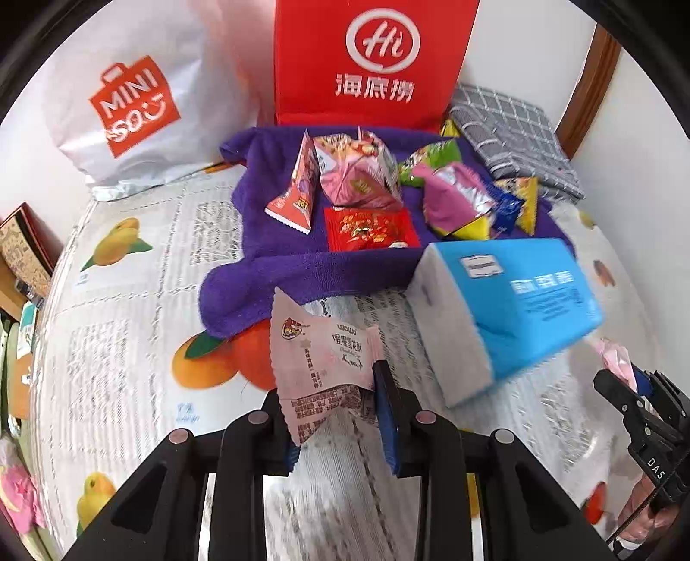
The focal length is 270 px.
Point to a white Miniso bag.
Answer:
(129, 112)

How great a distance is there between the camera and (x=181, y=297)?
17.0 cm

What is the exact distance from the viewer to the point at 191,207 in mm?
220

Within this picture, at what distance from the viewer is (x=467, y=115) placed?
286 mm

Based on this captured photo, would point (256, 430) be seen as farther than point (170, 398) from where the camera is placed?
No

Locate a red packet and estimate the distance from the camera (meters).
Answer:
(370, 228), 0.191 meters

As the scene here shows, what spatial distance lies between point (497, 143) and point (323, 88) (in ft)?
0.78

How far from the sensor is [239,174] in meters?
0.25

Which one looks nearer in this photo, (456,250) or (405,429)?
(405,429)

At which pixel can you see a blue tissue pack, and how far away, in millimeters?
(517, 302), 126 millimeters

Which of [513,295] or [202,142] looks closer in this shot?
[513,295]

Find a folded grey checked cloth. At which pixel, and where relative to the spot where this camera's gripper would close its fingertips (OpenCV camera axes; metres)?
(512, 138), offset (0.286, -0.303, 0.179)

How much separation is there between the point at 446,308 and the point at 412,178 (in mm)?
169

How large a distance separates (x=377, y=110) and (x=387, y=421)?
0.33 meters

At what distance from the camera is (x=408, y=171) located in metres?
0.25

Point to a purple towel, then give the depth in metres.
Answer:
(276,268), 0.150 metres

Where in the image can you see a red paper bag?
(370, 64)

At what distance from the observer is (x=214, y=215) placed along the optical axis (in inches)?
8.49

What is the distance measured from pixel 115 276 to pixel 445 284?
0.840ft

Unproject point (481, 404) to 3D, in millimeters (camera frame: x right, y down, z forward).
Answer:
(96, 71, 152)

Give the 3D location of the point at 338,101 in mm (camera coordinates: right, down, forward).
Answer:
(-3, -233, 247)

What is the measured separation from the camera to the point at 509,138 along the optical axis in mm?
299

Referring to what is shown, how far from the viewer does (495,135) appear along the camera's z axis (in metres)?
0.28
